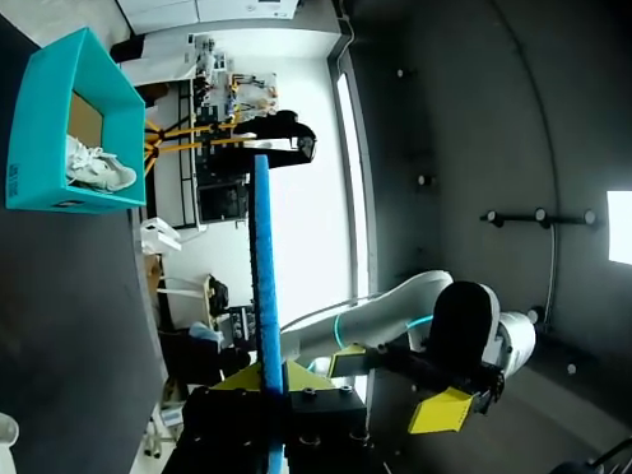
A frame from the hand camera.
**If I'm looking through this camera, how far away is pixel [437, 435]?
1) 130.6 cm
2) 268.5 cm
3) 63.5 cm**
2

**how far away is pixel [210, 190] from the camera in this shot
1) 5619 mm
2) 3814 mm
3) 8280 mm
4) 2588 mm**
4

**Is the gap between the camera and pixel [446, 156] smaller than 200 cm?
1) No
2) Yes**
1

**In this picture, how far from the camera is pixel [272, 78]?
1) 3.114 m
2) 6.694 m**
1

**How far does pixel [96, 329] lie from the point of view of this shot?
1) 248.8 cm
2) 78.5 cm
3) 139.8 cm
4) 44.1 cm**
4

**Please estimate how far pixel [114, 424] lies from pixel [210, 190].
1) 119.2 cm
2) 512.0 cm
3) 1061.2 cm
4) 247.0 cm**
4

